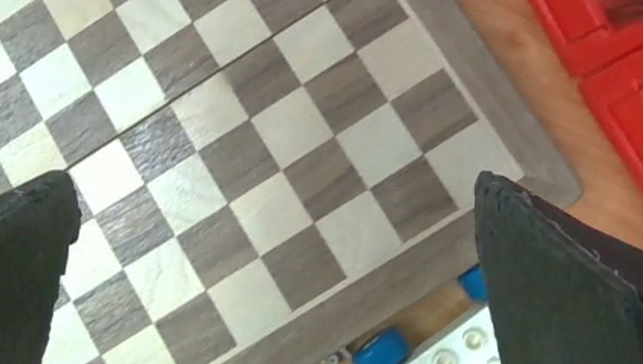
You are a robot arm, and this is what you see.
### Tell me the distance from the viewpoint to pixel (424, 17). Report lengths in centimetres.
31.3 centimeters

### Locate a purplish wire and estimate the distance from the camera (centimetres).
purplish wire not found

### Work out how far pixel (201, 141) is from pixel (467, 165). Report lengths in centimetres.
12.8 centimeters

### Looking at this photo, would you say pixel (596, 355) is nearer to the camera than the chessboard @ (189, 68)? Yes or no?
yes

